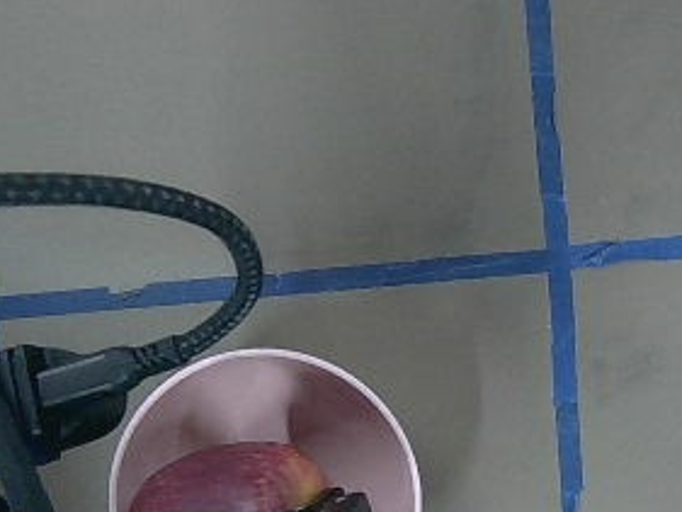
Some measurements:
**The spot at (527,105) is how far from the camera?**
Maybe 18.4 inches.

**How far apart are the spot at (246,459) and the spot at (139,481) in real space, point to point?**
The distance is about 2.0 inches.

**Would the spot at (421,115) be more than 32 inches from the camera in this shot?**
no

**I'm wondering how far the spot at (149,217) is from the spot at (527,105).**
Best guess: 6.4 inches.

